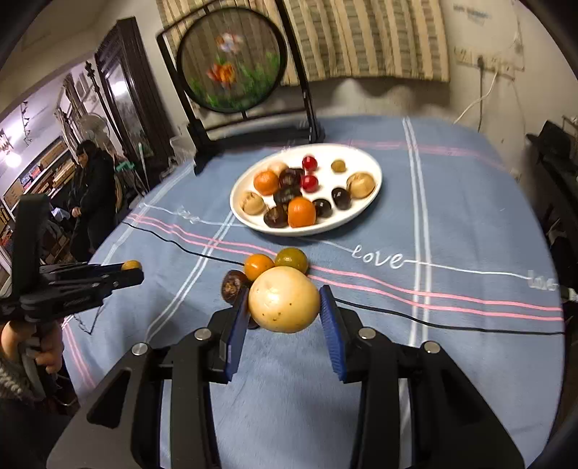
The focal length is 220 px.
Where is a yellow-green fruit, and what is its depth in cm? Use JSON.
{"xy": [293, 258], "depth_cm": 25.4}
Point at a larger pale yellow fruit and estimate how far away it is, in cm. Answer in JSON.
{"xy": [284, 298], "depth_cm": 11.2}
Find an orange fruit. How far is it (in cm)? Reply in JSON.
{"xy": [302, 209], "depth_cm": 28.4}
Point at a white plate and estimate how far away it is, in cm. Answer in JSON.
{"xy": [326, 153], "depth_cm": 42.5}
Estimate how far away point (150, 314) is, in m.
0.277
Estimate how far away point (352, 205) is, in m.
0.322
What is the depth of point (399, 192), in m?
0.313
